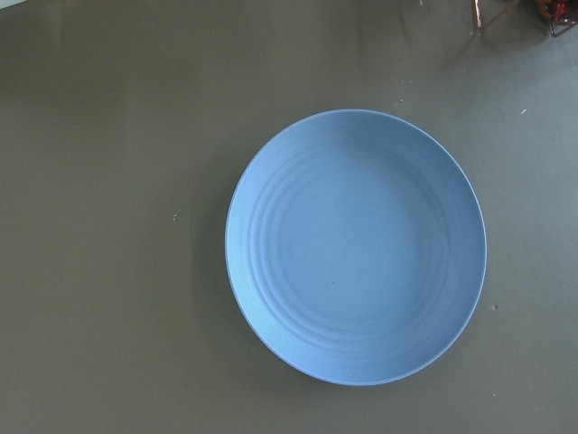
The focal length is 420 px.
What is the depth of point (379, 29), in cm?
40.1
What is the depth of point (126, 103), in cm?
34.6
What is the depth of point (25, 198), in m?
0.322
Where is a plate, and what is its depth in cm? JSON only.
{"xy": [355, 246], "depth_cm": 36.9}
